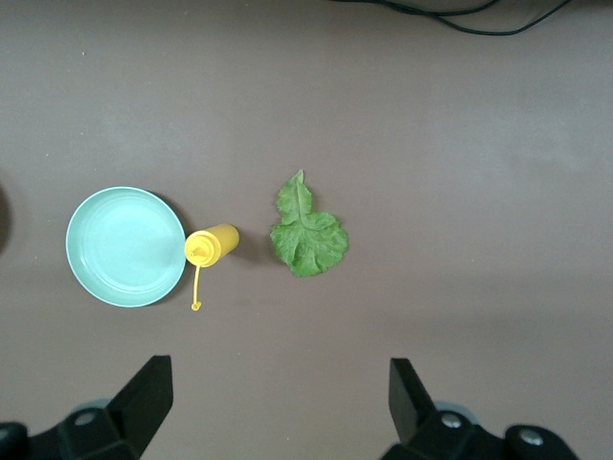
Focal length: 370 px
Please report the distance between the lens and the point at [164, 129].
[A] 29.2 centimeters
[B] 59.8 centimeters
[B] 59.8 centimeters
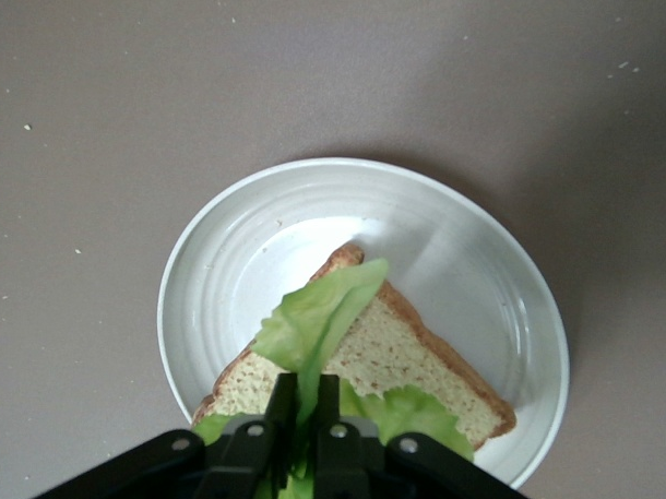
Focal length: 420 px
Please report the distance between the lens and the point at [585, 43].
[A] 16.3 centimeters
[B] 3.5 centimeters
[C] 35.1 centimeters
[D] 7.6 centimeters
[A] 16.3 centimeters
